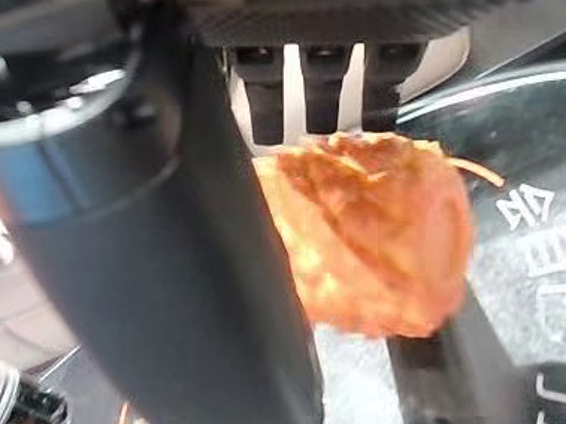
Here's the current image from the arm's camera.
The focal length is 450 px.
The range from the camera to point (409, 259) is 0.114 m.
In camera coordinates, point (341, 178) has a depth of 0.123 m.
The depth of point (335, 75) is 0.121 m.
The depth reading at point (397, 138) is 0.123 m.
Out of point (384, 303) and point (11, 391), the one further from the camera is point (11, 391).
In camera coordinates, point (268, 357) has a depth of 0.080 m.
